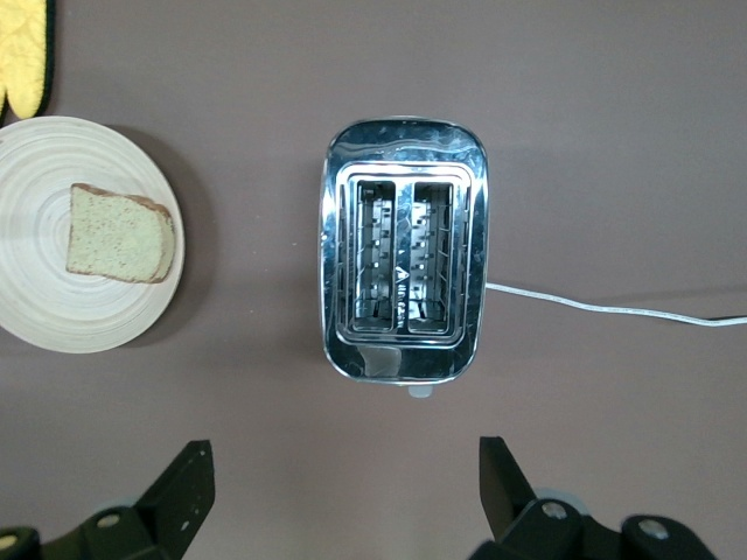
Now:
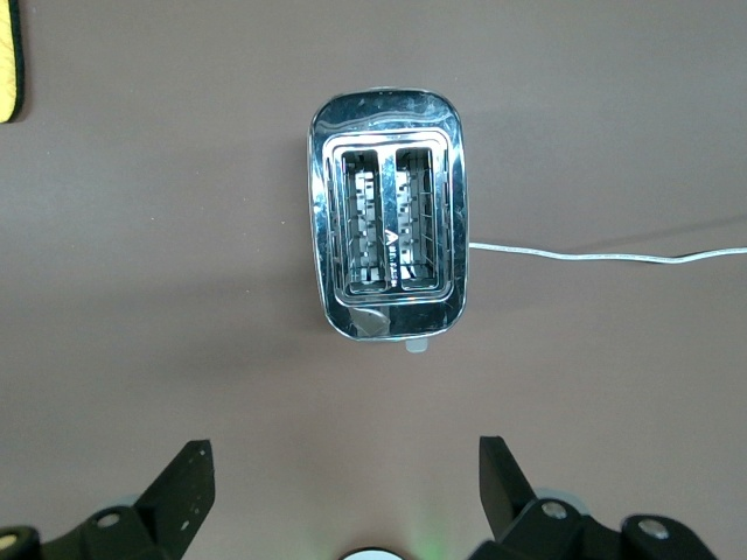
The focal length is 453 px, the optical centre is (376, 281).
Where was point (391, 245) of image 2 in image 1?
[401, 283]
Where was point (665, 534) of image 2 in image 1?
on the gripper
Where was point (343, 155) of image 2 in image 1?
[359, 183]
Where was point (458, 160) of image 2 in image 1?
[480, 199]
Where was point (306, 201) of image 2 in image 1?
[316, 227]
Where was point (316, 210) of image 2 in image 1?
[325, 239]
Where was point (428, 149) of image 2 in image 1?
[450, 185]
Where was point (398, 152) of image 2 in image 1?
[418, 185]
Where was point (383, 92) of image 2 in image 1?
[407, 122]
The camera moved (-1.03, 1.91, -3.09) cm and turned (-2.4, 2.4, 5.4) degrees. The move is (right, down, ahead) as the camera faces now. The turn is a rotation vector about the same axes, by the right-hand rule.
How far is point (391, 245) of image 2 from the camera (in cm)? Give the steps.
Match in image 1: (401, 283)
Lens distortion: small
Corrected for the turn = (401, 283) rotated by (2.4, -2.4, -5.4) degrees = (381, 263)
Shift in y = 263 - 245 = 18 px
Pixels from centre = 263 - 281 = -18 px
Depth = (focal length × move down - pixels from centre × move ahead) / shift = (453 × 1.91 - (-18) × (-3.09)) / 18 = (865.23 - 55.62) / 18 = 809.61 / 18 = 45.0 cm
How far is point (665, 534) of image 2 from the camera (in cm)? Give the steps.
Match in image 1: it moves with the camera, so can't triangulate
Estimated depth ≈ 9.3 cm
